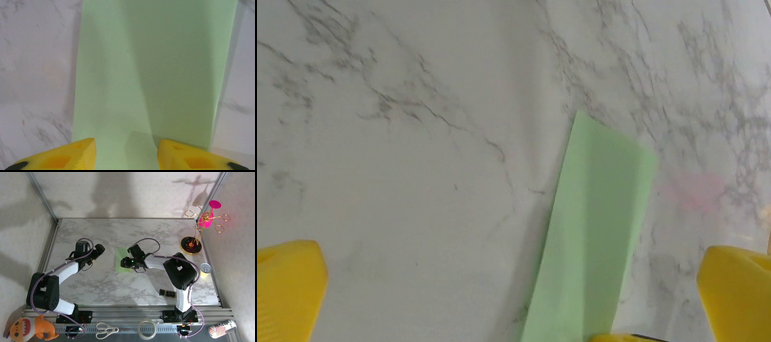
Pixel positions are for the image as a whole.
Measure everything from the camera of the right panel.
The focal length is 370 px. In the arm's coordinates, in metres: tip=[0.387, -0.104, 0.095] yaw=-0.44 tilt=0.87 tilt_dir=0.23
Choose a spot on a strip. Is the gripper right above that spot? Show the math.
Strip: at (585, 245)
Going straight down, the gripper lands at: (378, 213)
Gap right in the image ≈ 0.143 m
Gap up in the image ≈ -0.040 m
Image right, in the arm's axes = (cos(yaw), sin(yaw)) = (cos(-0.44), sin(-0.44)) = (0.905, -0.426)
Image up, in the arm's axes = (-sin(yaw), cos(yaw)) = (0.426, 0.905)
Move = gap right × image right + gap up × image up = 0.143 × (0.905, -0.426) + (-0.040) × (0.426, 0.905) = (0.112, -0.097) m
Goal = tip + move = (0.387, -0.104) + (0.112, -0.097) = (0.499, -0.201) m
Length of the move = √(0.112² + (-0.097)²) = 0.148 m
Lined up (within 0.02 m)? 0.148 ≥ 0.02, so no
